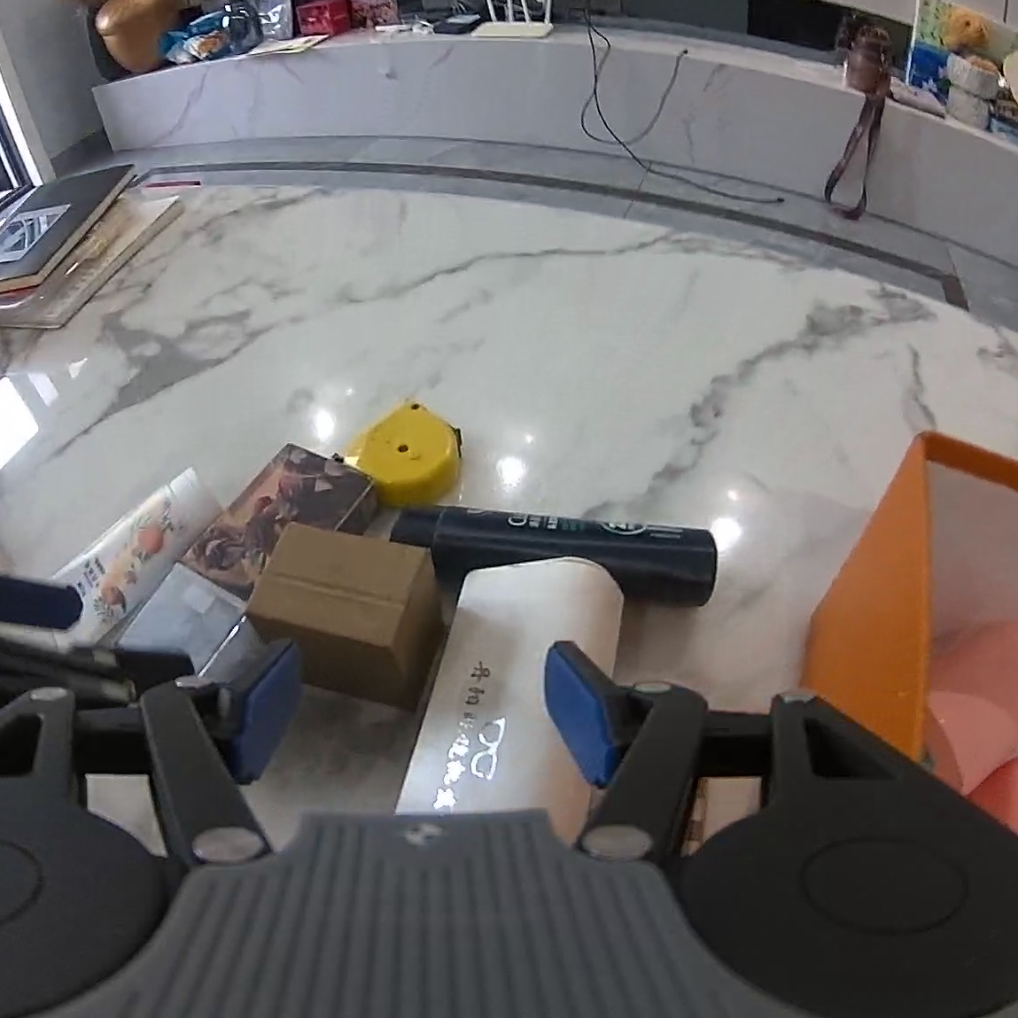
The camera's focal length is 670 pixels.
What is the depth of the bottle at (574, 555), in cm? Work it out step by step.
Actual size ≈ 13.0 cm
Edges: (390, 539), (716, 569)
Apparent size = √((716 − 390)² + (569 − 539)²) = 327 px
Distance = focal length × actual size / apparent size = 670 × 13.0 / 327 = 26.6 cm
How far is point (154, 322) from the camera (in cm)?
46.6
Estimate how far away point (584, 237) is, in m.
0.46
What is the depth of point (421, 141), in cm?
163.0
